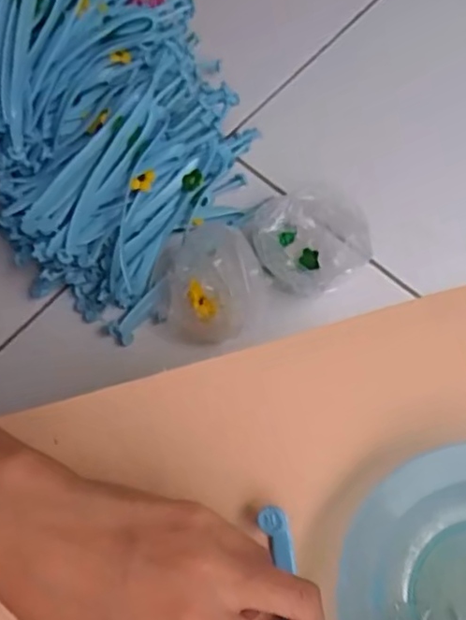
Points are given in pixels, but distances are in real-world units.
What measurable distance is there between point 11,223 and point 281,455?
1.224 ft

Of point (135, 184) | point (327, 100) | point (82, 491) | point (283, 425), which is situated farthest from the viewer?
point (327, 100)

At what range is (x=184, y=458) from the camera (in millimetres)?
292

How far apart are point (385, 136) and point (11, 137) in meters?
0.409

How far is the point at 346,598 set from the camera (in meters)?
0.243

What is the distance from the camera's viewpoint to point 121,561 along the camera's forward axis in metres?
0.216

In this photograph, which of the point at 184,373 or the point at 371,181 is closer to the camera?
the point at 184,373

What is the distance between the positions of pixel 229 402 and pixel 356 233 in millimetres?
291

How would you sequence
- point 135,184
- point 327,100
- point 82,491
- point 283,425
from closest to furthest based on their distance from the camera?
point 82,491, point 283,425, point 135,184, point 327,100

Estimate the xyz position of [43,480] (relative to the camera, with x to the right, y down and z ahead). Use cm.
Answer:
(-7.0, 6.4, 22.9)

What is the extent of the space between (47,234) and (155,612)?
15.60 inches

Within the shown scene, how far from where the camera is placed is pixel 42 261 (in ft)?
1.786

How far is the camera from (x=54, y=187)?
1.812 ft

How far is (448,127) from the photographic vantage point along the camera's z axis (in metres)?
0.724

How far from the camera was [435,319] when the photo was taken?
0.302 meters

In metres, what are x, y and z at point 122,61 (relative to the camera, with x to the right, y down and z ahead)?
(-0.095, -0.215, 0.591)

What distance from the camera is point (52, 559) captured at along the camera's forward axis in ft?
0.708

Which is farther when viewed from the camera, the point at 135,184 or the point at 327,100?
the point at 327,100

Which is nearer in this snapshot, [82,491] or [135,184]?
[82,491]

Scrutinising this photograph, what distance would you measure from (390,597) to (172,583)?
9.8cm

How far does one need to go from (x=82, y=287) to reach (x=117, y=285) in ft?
0.127

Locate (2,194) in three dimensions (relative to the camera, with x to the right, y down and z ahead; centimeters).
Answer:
(-19.6, -9.5, 56.8)

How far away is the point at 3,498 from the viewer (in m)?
0.223
